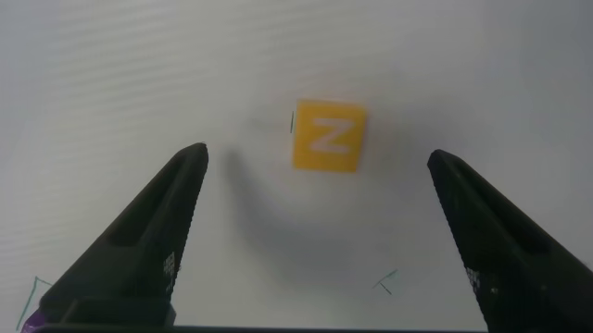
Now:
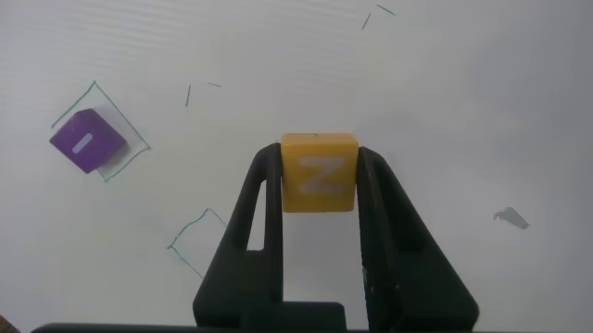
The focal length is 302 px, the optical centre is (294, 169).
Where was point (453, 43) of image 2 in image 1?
[414, 108]
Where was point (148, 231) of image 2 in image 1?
out of view
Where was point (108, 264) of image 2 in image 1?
out of view
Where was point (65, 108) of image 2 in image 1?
[20, 310]
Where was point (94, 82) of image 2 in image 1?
[37, 278]
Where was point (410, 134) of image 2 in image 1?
[400, 220]
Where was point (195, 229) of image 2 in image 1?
out of view
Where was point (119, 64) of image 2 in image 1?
[52, 254]
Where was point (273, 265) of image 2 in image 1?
on the gripper
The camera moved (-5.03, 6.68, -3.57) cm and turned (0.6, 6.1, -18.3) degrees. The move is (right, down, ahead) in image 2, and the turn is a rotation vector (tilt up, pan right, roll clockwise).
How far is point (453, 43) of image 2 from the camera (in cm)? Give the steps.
In image 1: (414, 108)
Lens distortion: small
Corrected for the turn = (414, 108) rotated by (-0.6, -6.1, 18.3) degrees = (390, 148)
Parallax in y = 148 - 43 = 105 px
Pixels from centre = 148 - 169 = -21 px
Depth = (focal length · move down - pixels from centre · move ahead) / parallax = (302 · 6.68 - (-21) · (-3.57)) / 105 = (2017.36 - 74.97) / 105 = 1942.39 / 105 = 18.5 cm
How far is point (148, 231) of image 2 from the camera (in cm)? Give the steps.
In image 1: out of view, so can't triangulate
Estimated depth ≈ 22.5 cm
